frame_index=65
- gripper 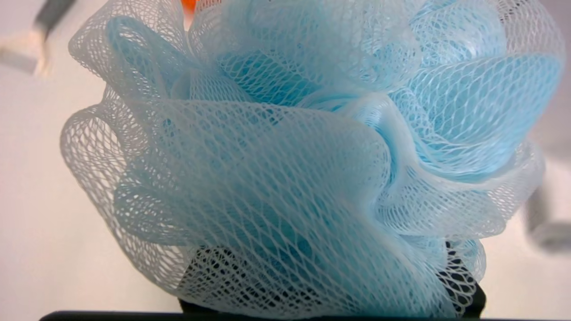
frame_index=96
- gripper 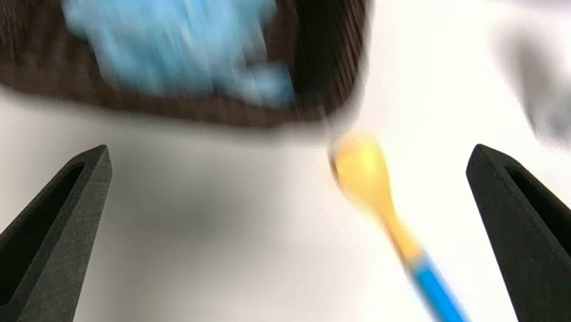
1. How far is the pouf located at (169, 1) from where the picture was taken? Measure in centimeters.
The depth is 33.2 centimetres.
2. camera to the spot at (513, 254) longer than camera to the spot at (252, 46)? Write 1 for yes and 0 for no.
0
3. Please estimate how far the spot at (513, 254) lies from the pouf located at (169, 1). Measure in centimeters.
It comes to 29.0 centimetres.
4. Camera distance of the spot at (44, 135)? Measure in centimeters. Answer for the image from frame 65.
Estimated at 36.0 centimetres.
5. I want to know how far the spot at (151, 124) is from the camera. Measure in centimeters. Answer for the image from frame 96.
Looks like 39.0 centimetres.
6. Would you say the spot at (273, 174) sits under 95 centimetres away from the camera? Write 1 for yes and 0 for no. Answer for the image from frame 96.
1
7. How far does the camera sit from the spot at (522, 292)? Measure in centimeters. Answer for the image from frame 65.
38.6 centimetres from the camera.
